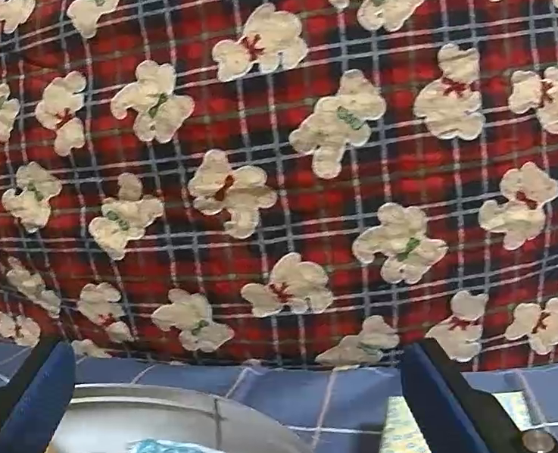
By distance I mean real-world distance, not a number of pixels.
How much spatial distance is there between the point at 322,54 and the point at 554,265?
0.276 metres

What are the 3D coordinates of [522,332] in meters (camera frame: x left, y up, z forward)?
(-0.233, -0.101, 0.391)

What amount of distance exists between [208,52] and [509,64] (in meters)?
0.251

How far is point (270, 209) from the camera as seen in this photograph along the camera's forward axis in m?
0.386

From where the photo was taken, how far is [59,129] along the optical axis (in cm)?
39.8

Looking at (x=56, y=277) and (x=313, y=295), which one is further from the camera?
(x=56, y=277)

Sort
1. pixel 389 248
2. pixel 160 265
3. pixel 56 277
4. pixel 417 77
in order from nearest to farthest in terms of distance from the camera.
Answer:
pixel 417 77 → pixel 389 248 → pixel 160 265 → pixel 56 277

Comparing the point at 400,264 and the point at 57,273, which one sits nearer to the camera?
the point at 400,264

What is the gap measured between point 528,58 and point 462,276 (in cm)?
19.4

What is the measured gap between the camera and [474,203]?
0.364 meters

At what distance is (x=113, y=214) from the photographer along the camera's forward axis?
0.412 meters

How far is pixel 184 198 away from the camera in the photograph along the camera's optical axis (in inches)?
15.54

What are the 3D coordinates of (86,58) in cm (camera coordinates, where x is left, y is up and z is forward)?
(17.4, 15.4, 38.0)

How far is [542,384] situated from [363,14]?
0.348m

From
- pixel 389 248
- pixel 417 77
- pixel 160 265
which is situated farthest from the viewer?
pixel 160 265

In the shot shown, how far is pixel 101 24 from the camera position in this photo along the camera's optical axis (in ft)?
1.206

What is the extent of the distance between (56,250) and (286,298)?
23.4 cm

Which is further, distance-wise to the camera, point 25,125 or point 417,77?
point 25,125

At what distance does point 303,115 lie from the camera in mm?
361

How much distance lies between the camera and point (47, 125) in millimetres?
400

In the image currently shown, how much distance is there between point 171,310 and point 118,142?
0.164m

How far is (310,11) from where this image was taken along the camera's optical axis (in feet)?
1.128

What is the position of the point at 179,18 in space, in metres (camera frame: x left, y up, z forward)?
(0.082, 0.175, 0.358)
